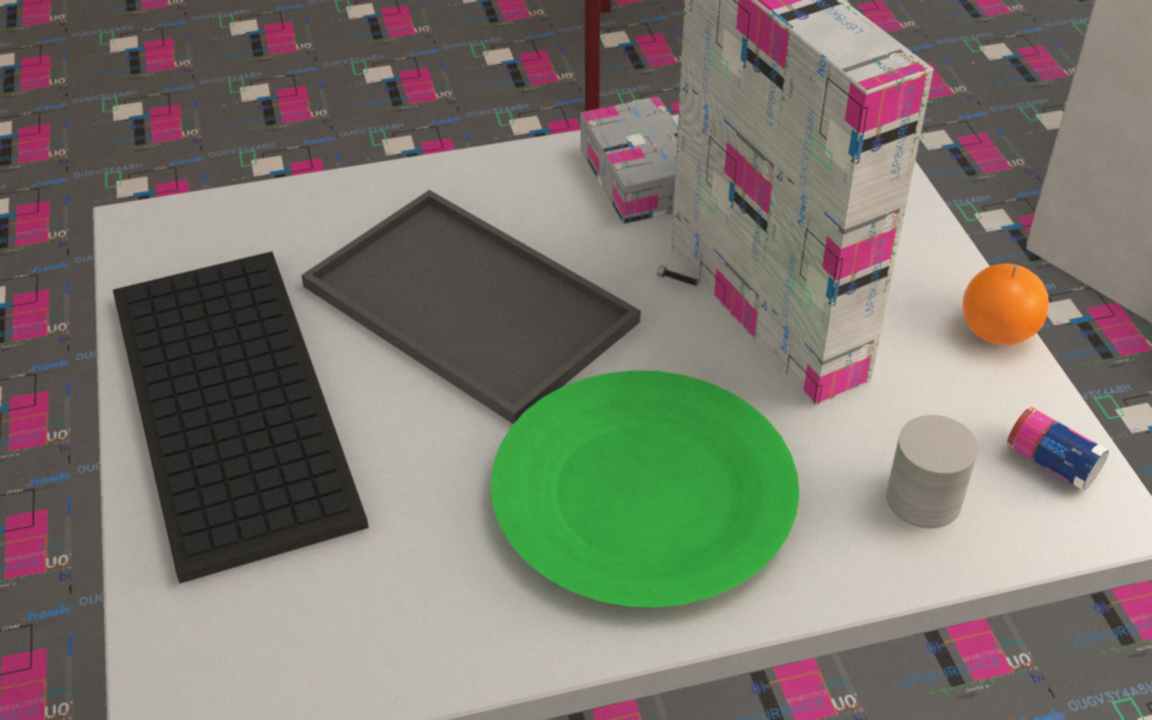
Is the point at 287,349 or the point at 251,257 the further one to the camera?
the point at 251,257

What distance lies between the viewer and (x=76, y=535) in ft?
6.557

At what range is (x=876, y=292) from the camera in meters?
1.007

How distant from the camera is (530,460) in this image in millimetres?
1011

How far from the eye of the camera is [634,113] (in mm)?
1256

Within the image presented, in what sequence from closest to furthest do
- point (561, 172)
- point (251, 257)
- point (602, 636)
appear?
point (602, 636) → point (251, 257) → point (561, 172)

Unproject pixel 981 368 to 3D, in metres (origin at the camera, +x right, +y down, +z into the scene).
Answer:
(0.310, 0.007, 1.089)

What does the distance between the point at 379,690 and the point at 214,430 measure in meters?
0.247

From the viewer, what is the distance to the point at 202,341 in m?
1.091

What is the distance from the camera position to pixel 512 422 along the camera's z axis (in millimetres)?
1051

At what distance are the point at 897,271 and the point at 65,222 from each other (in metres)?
1.761

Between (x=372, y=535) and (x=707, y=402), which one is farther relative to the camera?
(x=707, y=402)

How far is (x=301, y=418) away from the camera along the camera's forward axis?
1035 millimetres

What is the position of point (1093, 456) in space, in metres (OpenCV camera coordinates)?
(0.357, 0.067, 0.983)

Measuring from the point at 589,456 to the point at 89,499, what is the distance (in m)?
1.251

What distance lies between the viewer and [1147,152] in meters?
2.137

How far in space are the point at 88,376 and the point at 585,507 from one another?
145.1cm
